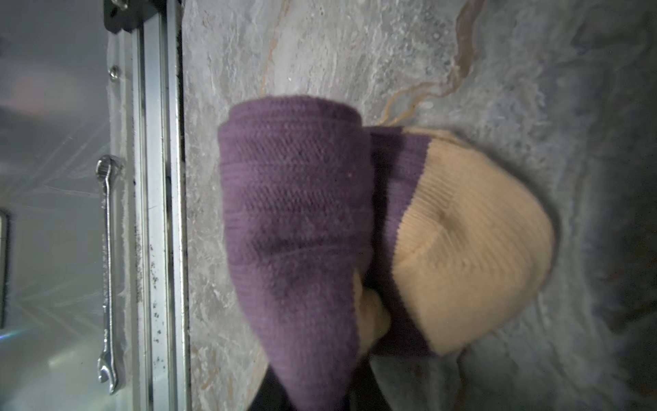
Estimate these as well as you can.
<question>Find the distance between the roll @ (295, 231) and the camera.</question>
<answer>Around 2.5 inches.</answer>
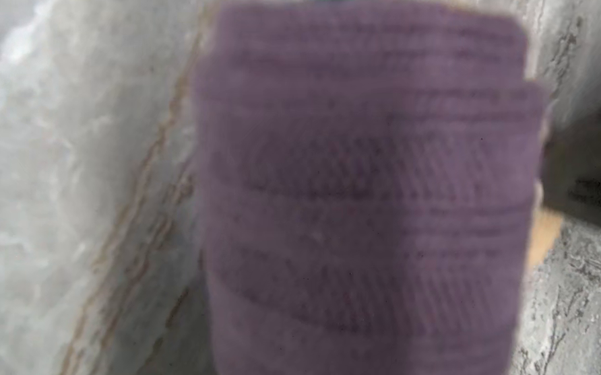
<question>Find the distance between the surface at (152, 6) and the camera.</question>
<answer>Around 3.6 inches.</answer>
